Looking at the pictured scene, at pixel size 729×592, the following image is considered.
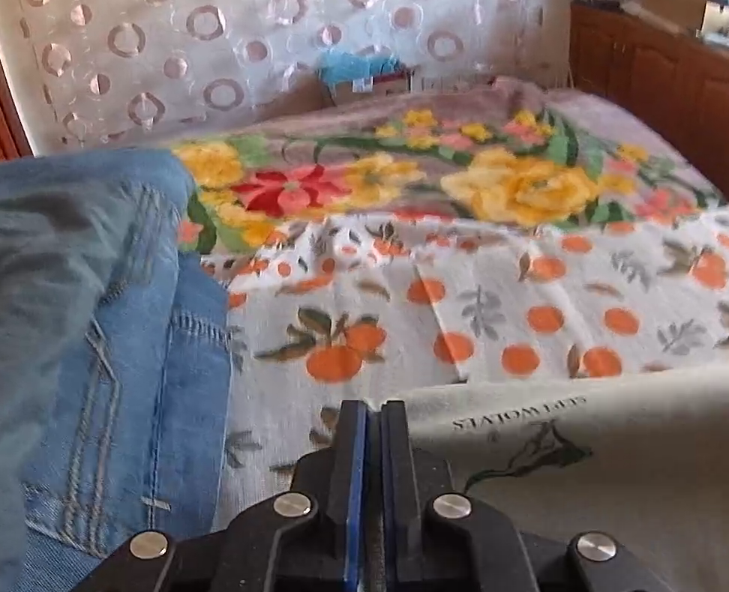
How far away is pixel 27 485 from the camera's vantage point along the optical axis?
0.269 ft

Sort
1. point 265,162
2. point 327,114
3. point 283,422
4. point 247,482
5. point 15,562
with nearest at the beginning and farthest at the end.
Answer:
point 15,562 < point 247,482 < point 283,422 < point 265,162 < point 327,114

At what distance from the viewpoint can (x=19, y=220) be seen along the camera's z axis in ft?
0.42

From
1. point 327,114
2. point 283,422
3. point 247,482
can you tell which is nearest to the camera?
point 247,482

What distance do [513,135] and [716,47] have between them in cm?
93.1

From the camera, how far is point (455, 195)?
32.37 inches

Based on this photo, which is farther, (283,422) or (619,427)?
(283,422)

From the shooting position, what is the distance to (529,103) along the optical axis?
114.0 cm

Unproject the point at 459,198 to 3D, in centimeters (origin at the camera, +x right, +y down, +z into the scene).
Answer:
(17.0, -17.5, 81.3)

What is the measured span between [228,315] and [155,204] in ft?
0.32

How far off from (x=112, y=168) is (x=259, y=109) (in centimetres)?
175.5

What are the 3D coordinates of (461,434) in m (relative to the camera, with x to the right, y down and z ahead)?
(0.029, 0.042, 0.135)

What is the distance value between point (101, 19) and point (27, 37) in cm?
35.4

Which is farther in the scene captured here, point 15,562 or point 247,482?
point 247,482

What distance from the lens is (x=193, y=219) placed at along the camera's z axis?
30.79 inches

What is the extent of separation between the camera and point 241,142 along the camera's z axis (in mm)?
1024

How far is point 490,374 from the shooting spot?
20.8 cm

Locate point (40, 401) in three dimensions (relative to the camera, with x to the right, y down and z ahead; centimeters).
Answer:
(-8.0, 2.6, 9.2)

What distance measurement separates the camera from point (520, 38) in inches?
66.39

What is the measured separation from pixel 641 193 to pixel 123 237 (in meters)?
0.95

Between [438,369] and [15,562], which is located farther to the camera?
[438,369]

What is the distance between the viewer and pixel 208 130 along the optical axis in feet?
5.72

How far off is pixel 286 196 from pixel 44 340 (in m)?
0.77
